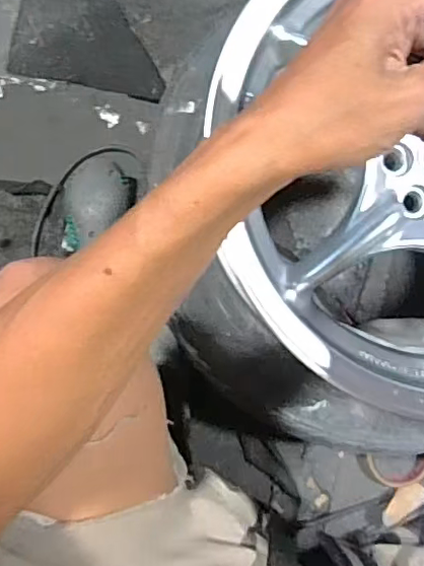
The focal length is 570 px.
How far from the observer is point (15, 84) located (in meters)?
0.75

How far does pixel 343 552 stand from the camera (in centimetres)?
50.3

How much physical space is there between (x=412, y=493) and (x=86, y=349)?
0.62 metres

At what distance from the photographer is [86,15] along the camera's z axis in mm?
749

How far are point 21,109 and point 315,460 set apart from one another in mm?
599

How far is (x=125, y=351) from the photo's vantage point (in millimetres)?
288

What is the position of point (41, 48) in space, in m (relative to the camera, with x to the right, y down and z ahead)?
(-0.229, -0.317, 0.750)

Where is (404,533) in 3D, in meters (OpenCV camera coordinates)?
(0.238, 0.302, 0.734)

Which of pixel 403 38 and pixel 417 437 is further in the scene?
pixel 417 437

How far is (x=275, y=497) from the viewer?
2.452 feet

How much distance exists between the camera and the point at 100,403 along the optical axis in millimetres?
299

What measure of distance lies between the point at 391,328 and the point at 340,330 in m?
0.19

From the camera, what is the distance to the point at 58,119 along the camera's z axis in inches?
29.79

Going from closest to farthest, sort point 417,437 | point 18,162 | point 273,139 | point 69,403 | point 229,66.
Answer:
point 273,139 → point 69,403 → point 229,66 → point 417,437 → point 18,162

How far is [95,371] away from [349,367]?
0.22 m

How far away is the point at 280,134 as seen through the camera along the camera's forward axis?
0.785ft

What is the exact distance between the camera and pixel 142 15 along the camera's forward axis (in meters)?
0.75

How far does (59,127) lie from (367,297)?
0.47 metres

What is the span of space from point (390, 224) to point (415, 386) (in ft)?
0.42

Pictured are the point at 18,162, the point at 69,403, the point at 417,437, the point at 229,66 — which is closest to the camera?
the point at 69,403

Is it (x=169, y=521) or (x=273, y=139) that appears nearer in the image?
(x=273, y=139)

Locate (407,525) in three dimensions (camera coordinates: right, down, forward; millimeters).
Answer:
(244, 296, 740)
